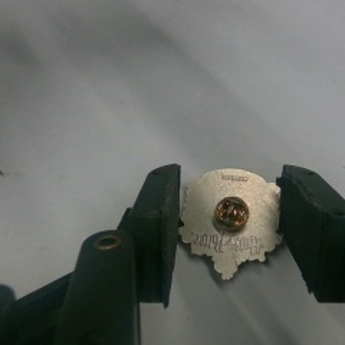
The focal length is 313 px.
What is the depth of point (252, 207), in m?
0.10
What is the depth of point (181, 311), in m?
0.09
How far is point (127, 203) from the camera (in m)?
0.11
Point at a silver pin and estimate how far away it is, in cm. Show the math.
Position in the image: (230, 222)
Edges: (230, 170), (230, 278)
Apparent size = 278 - 170 = 108 px
True size ≈ 3.4 cm
Depth = focal length × true size / apparent size = 313 × 3.4 / 108 = 9.9 cm
